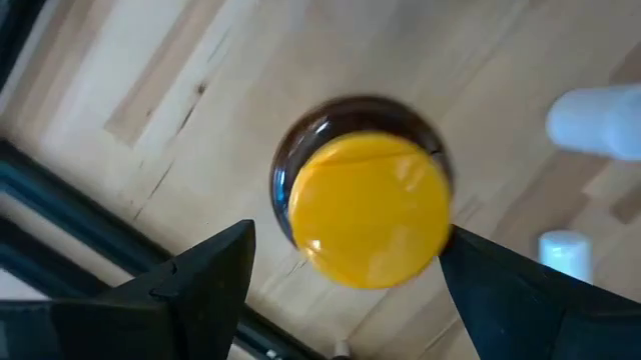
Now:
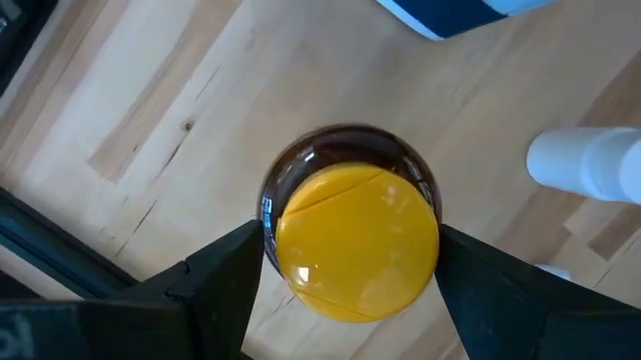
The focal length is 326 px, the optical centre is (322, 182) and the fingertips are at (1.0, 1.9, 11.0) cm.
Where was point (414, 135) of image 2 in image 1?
[427, 100]
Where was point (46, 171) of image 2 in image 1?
[64, 137]
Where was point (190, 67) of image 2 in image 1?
[200, 30]
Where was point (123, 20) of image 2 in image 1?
out of view
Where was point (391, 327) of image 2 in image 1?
[401, 291]
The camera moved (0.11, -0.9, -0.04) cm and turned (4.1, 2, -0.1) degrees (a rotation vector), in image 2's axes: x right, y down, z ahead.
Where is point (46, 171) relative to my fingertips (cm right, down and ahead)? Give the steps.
Same point in image 1: (64, 137)
Lens distortion: small, but there's too little parallax to triangulate reliably
Estimated depth: about 22.6 cm
Right of the camera: about -19.5 cm
Down from the camera: about -0.8 cm
From the fingertips = (right, down, depth) - fingertips = (-19.5, -0.8, 22.6) - (1.0, 1.9, 11.0) = (-20.5, -2.7, 11.6) cm
Would the fingertips close on that exact spot? no
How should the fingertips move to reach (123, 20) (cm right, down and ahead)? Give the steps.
Same point in image 1: out of view, so can't triangulate
Estimated depth: about 21.1 cm
Right of the camera: about -13.1 cm
Down from the camera: about -10.7 cm
From the fingertips = (right, down, depth) - fingertips = (-13.1, -10.7, 21.1) - (1.0, 1.9, 11.0) = (-14.1, -12.6, 10.1) cm
Would the fingertips close on that exact spot? no
